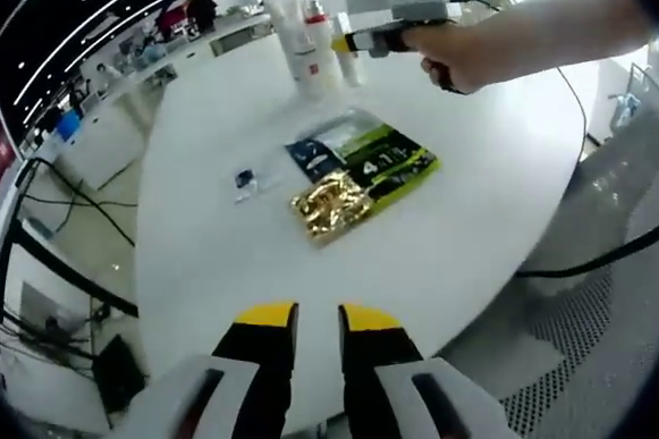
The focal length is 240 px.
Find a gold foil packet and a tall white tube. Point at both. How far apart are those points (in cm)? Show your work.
Gold foil packet: pixel (330, 204), depth ≈ 21.3 cm
Tall white tube: pixel (288, 28), depth ≈ 28.9 cm
Difference across the image ≈ 25.6 cm
Depth difference = 28.9 - 21.3 = 7.6 cm
Total distance = √(difference across the image² + depth difference²) = √(25.6² + 7.6²) = 26.7 cm
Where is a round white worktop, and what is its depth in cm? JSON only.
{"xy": [218, 227], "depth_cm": 22.9}
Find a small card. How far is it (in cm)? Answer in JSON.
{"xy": [245, 182], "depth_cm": 26.4}
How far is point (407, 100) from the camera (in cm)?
31.4
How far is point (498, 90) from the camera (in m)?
0.31
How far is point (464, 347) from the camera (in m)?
0.12
